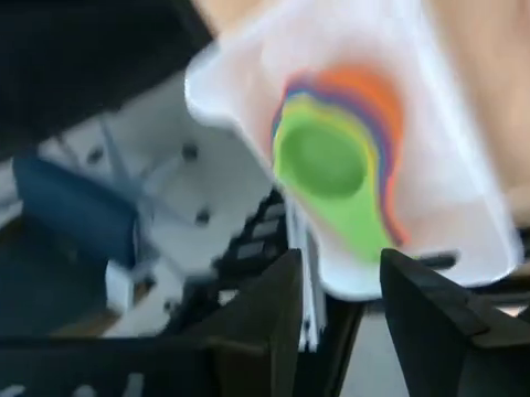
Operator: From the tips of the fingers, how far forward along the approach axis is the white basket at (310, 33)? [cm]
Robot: About 16.8 centimeters
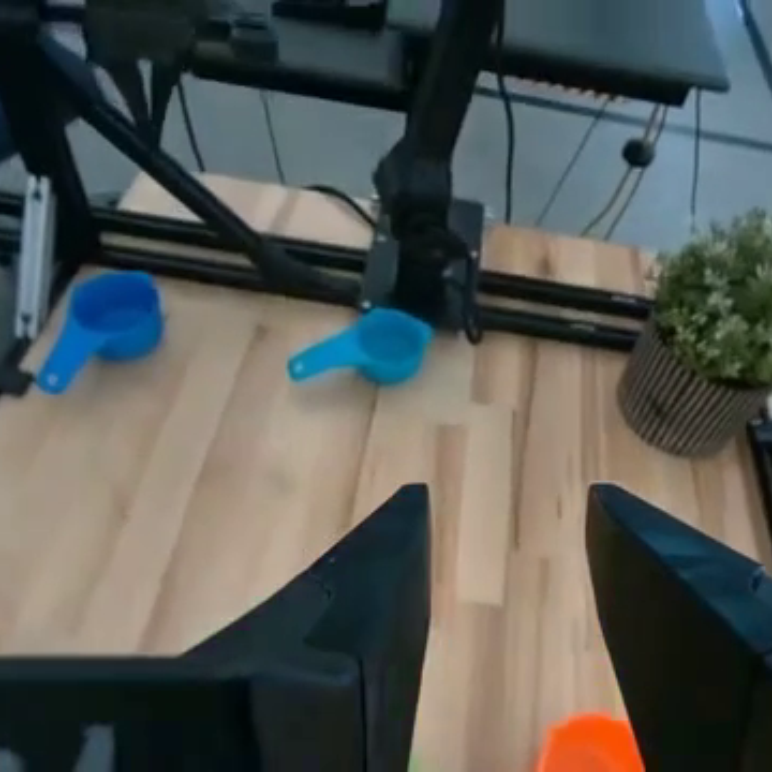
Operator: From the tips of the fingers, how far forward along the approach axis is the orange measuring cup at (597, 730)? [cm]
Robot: About 26.5 centimeters
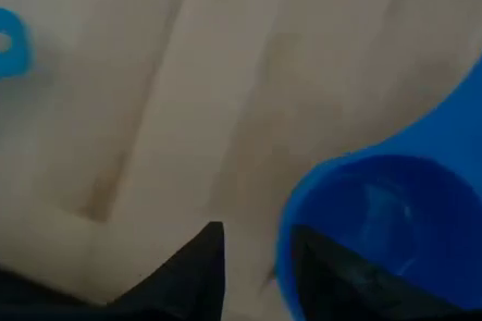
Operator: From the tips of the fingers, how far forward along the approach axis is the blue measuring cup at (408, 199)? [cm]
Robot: About 4.4 centimeters
